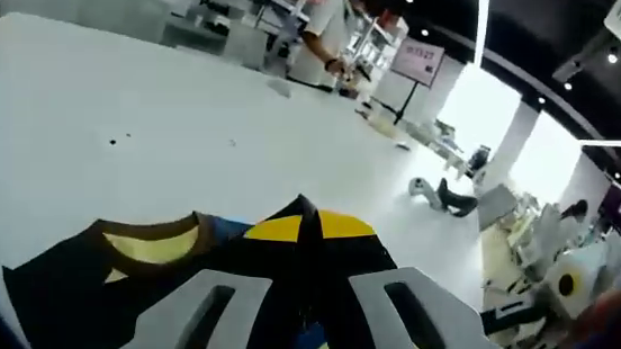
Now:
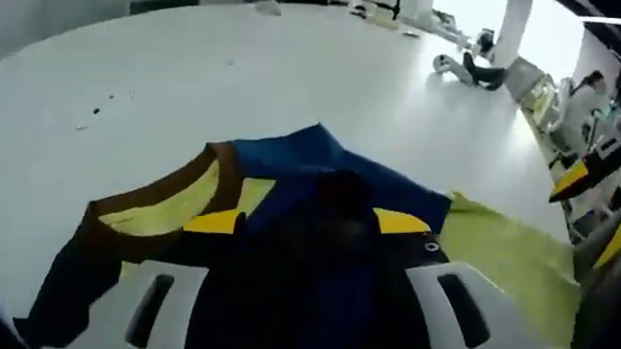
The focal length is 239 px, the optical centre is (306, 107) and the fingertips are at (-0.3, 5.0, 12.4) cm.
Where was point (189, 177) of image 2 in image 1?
[175, 231]
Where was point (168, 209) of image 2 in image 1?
[155, 248]
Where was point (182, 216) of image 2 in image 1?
[165, 256]
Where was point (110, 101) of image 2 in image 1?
[125, 139]
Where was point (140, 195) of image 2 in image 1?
[136, 230]
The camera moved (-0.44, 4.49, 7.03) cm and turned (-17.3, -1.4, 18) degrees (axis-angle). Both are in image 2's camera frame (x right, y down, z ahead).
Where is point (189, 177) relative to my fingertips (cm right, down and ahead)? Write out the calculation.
In image 1: (175, 231)
Lens distortion: too large to triangulate
Estimated depth: about 16.3 cm
Right of the camera: about -9.0 cm
Down from the camera: about 5.3 cm
Offset = (right, down, depth) - fingertips = (-9.0, 5.3, 16.3) - (-0.3, 5.0, 12.4) = (-8.7, 0.3, 3.9) cm
Between the fingers? no
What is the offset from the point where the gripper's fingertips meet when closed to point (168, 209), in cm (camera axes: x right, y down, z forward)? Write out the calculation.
In image 1: (155, 248)
Lens distortion: too large to triangulate
Estimated depth: about 13.1 cm
Right of the camera: about -9.3 cm
Down from the camera: about 6.9 cm
Offset = (right, down, depth) - fingertips = (-9.3, 6.9, 13.1) - (-0.3, 5.0, 12.4) = (-9.0, 1.9, 0.7) cm
Between the fingers? no
